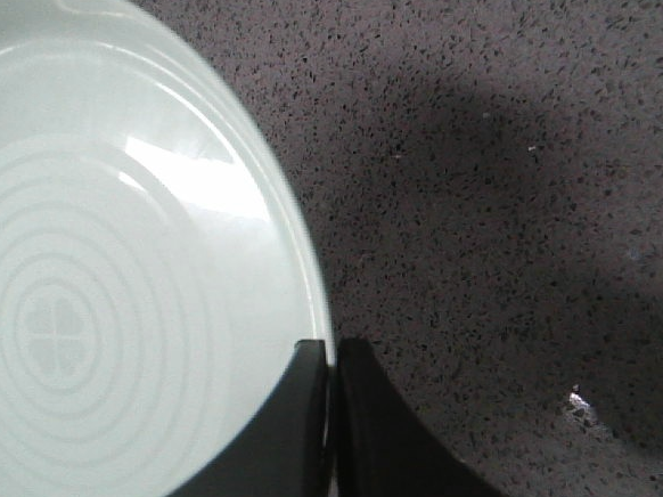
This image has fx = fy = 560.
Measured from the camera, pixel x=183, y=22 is 330 mm away.
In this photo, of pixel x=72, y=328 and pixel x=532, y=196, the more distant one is pixel x=532, y=196.
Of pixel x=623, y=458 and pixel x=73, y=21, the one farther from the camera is pixel x=623, y=458.
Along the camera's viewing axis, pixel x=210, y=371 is 137 mm out.
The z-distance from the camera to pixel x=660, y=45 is 196 mm.
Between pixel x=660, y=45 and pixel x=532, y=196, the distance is 66 mm.
